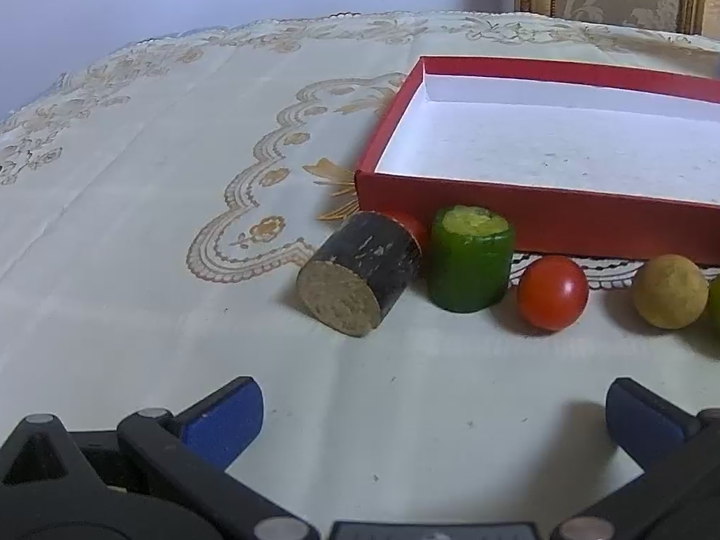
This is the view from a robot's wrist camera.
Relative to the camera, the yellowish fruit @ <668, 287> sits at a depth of 0.175 m.
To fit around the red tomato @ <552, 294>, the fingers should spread 0.025 m.
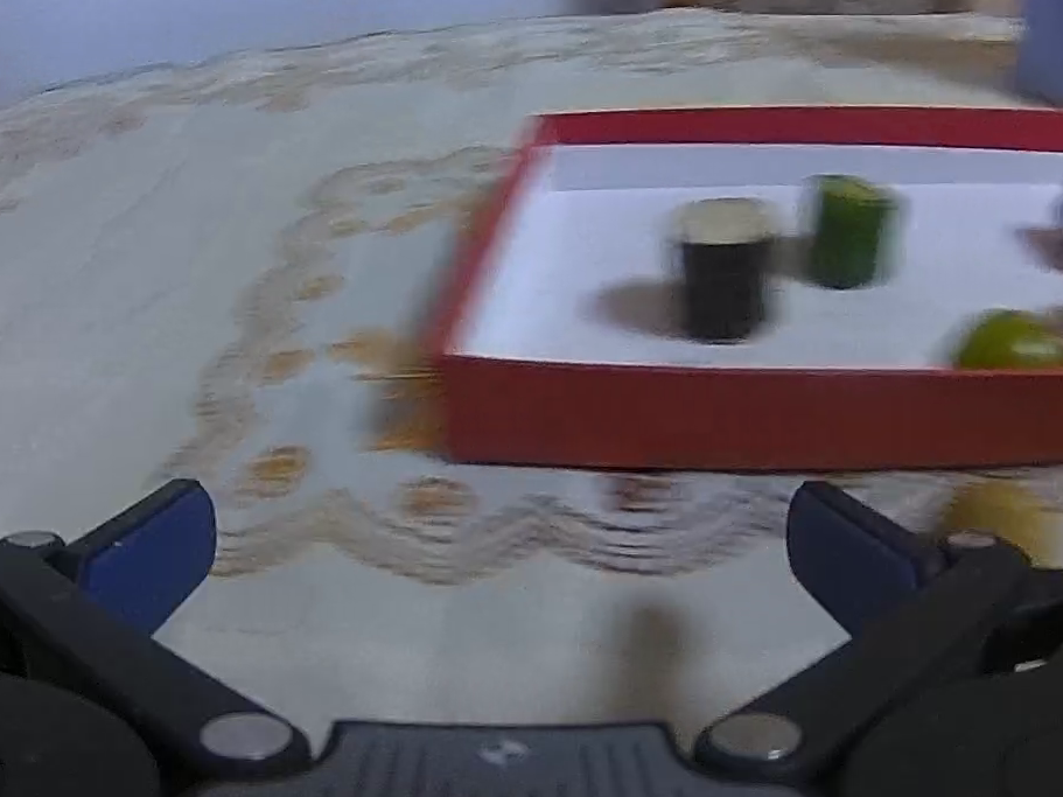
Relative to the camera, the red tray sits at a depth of 0.306 m.
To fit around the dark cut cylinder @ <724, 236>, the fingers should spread 0.027 m.
